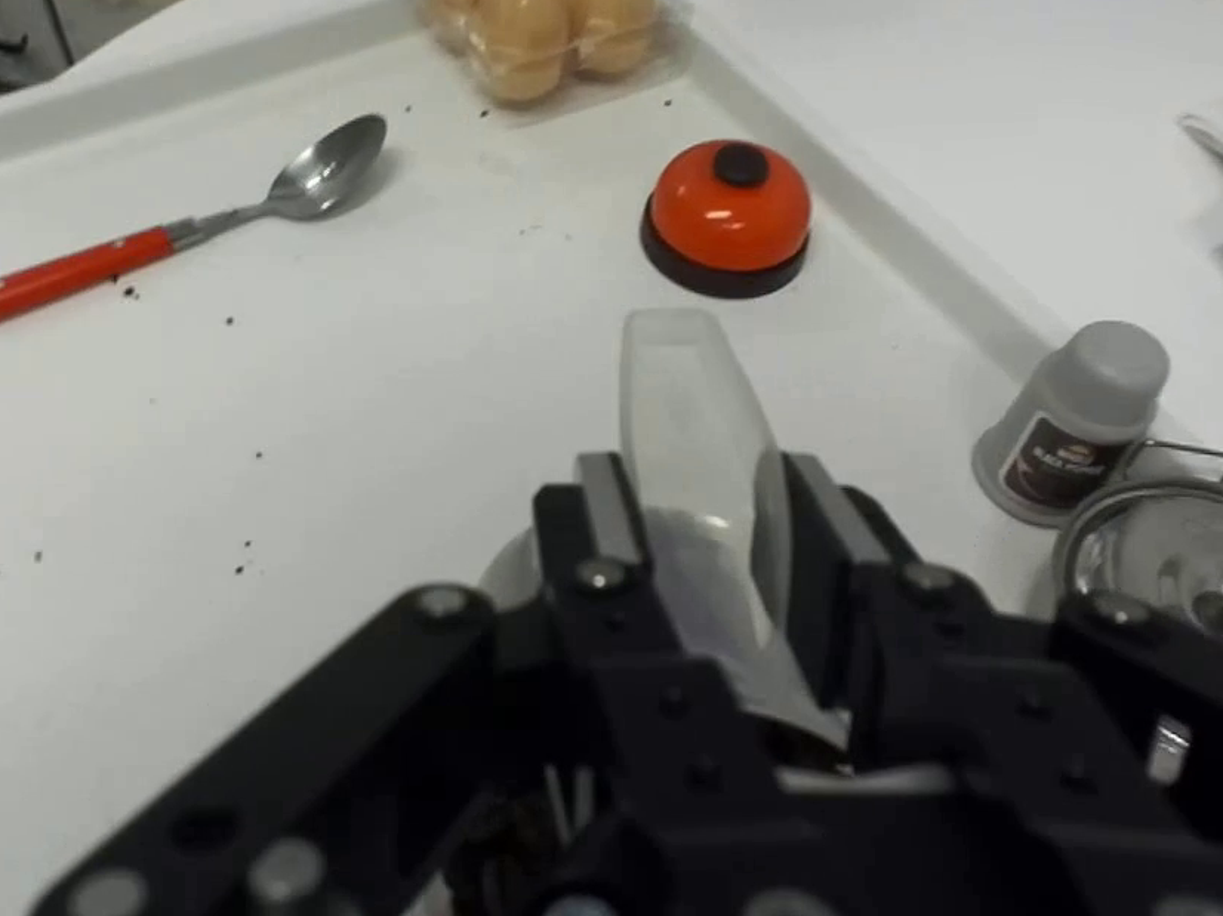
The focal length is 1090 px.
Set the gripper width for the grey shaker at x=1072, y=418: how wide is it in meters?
0.040
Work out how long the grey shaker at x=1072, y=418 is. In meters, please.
0.077
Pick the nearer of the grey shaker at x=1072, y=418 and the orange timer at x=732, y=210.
grey shaker
